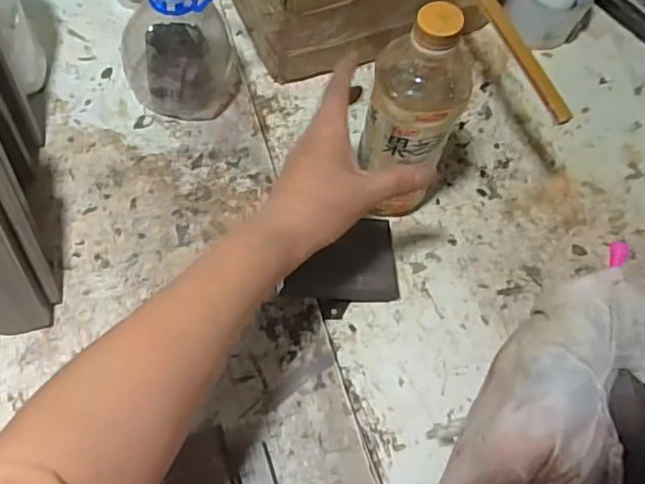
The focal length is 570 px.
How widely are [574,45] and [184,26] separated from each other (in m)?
0.441

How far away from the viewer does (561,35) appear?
652 mm

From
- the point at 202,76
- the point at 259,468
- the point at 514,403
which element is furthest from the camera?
the point at 202,76

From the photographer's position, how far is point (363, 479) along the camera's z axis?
432 millimetres

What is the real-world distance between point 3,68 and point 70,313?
211 millimetres

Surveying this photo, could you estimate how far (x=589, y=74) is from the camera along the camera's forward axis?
2.116 feet

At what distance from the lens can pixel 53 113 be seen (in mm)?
537

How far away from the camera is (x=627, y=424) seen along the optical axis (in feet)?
1.139

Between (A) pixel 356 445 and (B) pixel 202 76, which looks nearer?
(A) pixel 356 445

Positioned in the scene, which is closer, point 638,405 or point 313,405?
point 638,405

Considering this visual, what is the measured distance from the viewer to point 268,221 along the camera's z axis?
0.341 metres

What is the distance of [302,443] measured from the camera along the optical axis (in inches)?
17.30

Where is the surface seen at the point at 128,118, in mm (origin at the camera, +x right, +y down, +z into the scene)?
(-190, -118, 546)

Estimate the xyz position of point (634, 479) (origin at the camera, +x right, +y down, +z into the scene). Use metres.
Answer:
(0.181, 0.139, 0.344)

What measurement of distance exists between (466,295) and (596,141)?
0.729ft

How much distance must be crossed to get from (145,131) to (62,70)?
0.113 meters

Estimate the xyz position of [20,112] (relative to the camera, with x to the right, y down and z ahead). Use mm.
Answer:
(-264, -112, 485)

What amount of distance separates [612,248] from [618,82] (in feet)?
0.690

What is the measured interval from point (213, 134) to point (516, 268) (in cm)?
31.0

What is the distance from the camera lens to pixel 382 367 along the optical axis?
1.603 feet

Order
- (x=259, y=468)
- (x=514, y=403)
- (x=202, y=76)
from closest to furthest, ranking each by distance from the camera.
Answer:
(x=514, y=403)
(x=259, y=468)
(x=202, y=76)

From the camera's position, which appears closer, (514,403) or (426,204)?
(514,403)

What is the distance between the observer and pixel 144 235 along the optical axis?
0.498 meters
